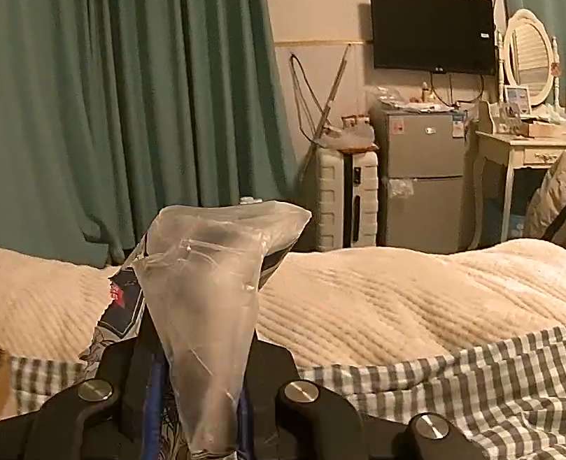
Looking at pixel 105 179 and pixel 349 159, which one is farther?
pixel 105 179

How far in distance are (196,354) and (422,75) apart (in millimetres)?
2313

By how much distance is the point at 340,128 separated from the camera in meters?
2.13

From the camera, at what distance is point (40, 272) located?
0.59m

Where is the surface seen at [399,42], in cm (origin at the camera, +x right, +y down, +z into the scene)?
(63.6, -93.4, 202.0)

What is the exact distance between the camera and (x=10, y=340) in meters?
0.44

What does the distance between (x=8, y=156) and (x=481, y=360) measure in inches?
58.74

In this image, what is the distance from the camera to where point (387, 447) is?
7.2 centimetres

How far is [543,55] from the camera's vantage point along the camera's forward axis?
1.98 metres

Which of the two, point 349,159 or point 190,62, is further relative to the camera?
point 190,62

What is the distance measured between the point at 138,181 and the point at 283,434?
7.806 ft

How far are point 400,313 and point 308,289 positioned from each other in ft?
0.39

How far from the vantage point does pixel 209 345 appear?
0.08 meters

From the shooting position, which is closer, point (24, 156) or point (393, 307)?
point (393, 307)

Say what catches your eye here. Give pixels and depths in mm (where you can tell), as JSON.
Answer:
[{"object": "cream quilt", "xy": [371, 293], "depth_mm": 508}, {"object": "small fridge", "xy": [420, 175], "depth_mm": 1911}, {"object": "clear plastic bag", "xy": [203, 307]}, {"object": "wall television", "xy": [431, 31], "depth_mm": 1994}]

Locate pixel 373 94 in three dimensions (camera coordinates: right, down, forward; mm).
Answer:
(492, -686, 2145)

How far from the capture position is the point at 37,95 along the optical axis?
1.40 meters

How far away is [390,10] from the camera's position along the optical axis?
1.96m
